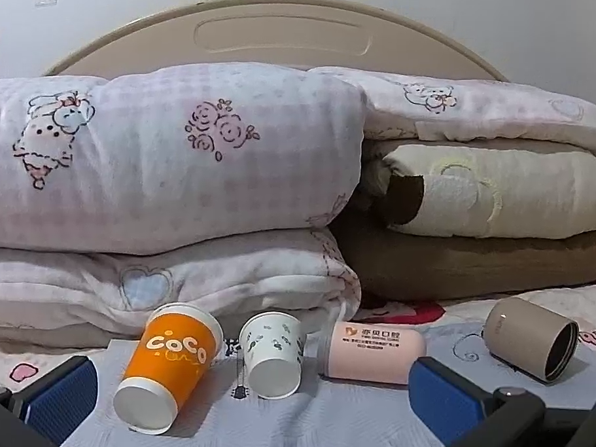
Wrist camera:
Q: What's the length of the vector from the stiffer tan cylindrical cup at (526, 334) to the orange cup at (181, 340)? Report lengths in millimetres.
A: 380 millimeters.
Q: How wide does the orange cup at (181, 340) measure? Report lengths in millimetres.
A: 68 millimeters.
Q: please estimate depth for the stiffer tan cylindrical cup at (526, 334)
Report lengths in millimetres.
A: 476 millimeters.
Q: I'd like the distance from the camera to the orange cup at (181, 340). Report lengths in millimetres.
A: 477 millimeters.
